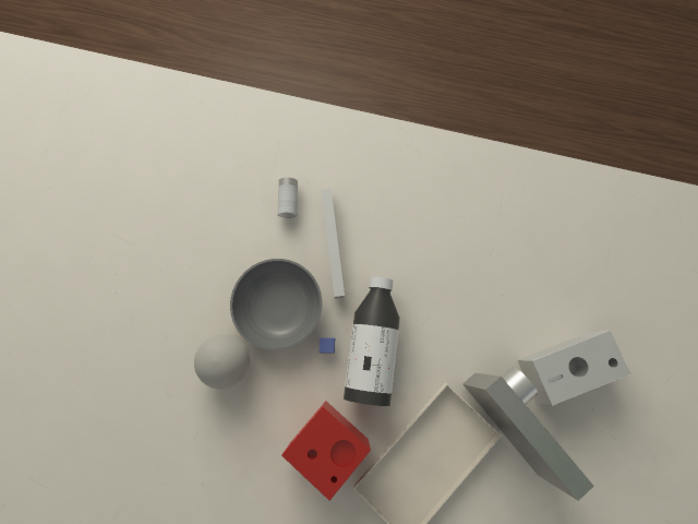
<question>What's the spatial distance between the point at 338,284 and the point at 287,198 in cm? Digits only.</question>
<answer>13</answer>
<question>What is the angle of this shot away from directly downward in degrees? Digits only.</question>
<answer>11</answer>
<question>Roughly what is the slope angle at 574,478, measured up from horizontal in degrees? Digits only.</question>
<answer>0</answer>
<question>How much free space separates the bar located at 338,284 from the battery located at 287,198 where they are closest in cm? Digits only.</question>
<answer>3</answer>
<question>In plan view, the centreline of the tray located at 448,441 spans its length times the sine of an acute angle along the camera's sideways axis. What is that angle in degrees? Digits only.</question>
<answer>44</answer>
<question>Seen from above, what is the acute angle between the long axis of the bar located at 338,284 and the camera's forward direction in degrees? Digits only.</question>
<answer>7</answer>
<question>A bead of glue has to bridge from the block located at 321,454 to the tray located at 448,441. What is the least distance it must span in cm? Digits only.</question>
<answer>2</answer>
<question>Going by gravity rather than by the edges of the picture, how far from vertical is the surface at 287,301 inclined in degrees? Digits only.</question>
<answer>90</answer>
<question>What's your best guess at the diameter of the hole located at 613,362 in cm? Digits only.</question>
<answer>1</answer>
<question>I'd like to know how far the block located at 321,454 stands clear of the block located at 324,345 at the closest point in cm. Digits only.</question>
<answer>6</answer>
